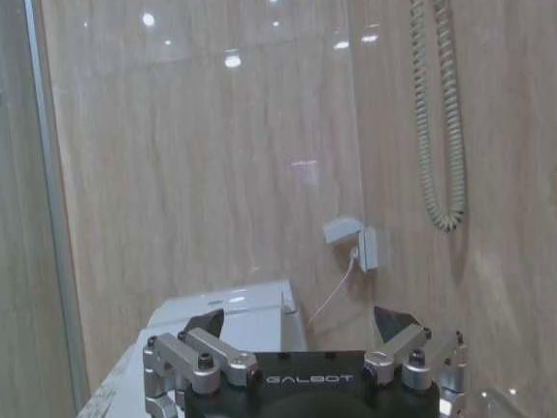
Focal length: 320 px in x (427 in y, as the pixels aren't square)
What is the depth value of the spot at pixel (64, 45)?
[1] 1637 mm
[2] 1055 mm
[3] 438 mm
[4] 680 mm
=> 2
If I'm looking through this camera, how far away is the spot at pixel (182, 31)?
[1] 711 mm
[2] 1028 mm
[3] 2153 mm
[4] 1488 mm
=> 2
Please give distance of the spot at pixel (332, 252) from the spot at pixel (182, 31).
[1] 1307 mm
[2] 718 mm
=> 2
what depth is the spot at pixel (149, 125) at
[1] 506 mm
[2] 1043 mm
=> 2
